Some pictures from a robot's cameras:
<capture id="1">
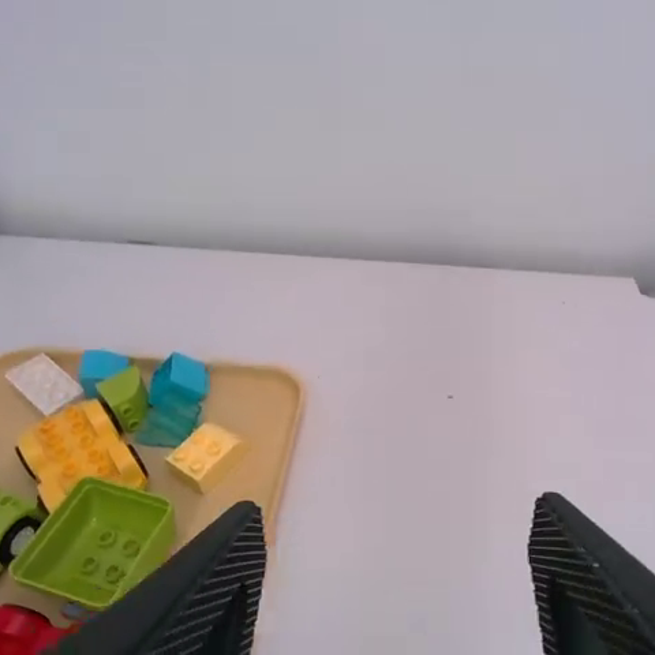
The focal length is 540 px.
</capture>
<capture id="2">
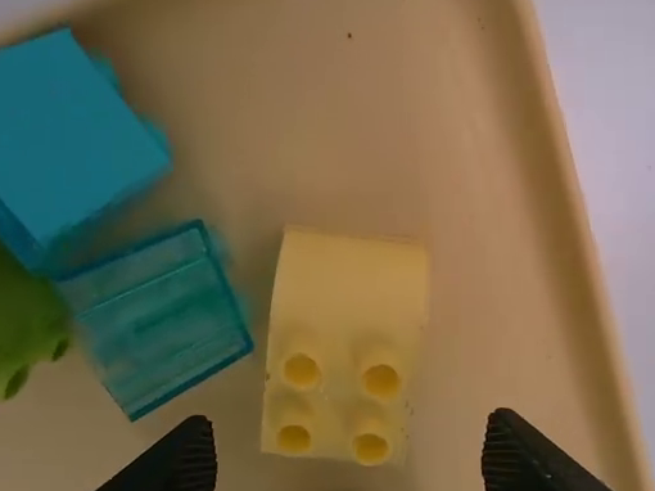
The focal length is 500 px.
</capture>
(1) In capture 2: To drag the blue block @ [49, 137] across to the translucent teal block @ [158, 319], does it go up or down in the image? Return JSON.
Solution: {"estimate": "down"}
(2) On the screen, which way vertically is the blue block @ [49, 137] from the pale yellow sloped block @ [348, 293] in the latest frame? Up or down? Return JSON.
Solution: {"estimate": "up"}
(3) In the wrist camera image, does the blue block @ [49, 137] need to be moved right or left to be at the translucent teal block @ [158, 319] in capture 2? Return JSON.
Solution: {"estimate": "right"}
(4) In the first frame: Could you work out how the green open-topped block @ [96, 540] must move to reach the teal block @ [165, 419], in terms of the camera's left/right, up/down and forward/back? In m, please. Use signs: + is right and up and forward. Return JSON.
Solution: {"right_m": 0.009, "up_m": 0.060, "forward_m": 0.076}
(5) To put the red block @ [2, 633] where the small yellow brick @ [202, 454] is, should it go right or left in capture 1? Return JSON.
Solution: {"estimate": "right"}
